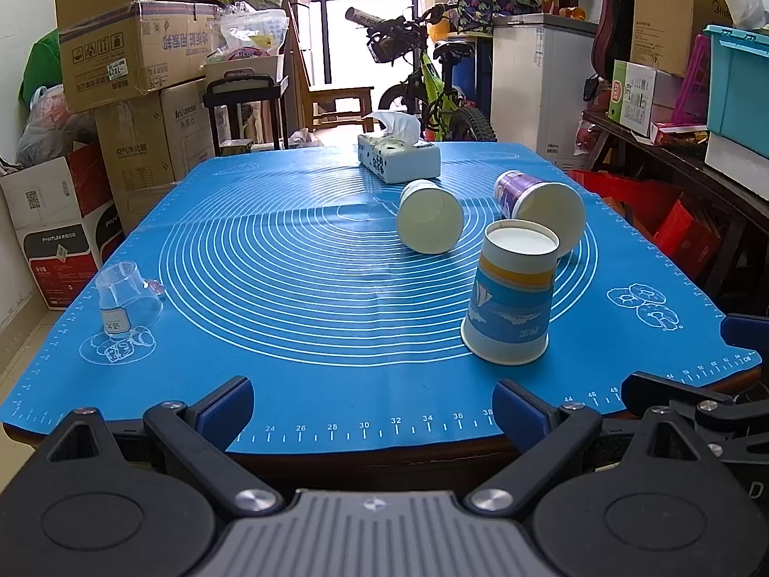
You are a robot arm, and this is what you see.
The real width of the white cup at pixel [430, 219] is roughly six centimetres.
Of the white cup at pixel [430, 219] and the tissue box at pixel [397, 161], the shallower in depth is the white cup.
The direct distance between the tissue box at pixel [397, 161] and the white cup at pixel [430, 219] works out to twenty centimetres.
